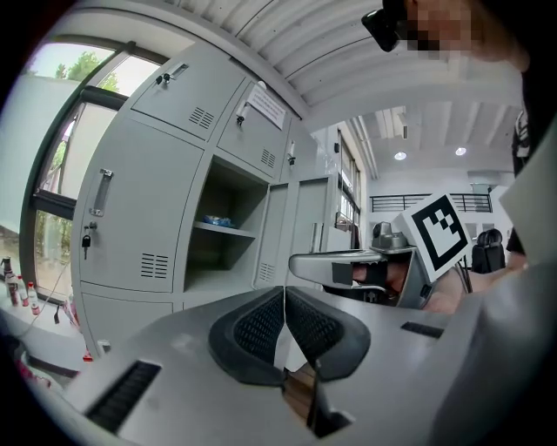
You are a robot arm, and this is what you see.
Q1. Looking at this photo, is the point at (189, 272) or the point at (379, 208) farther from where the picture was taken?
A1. the point at (379, 208)

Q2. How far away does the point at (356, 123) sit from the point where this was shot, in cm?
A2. 335.5 cm

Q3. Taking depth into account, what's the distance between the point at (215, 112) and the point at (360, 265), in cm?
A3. 55.4 cm

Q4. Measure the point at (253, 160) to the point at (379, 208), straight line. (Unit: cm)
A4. 705.5 cm

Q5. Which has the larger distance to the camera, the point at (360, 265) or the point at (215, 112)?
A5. the point at (215, 112)

